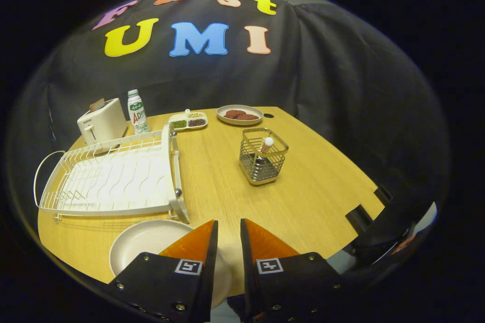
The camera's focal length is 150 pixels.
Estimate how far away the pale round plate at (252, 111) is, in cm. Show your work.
Actual size ~ 19.9 cm
Opposite edges: (217, 115), (263, 115)
Size in pixels = 263 - 217 = 46 px
Depth = focal length * actual size / size in pixels = 150 * 19.9 / 46 = 64.9 cm
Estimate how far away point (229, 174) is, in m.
0.341
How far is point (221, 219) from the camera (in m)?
0.243
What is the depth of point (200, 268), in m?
0.060
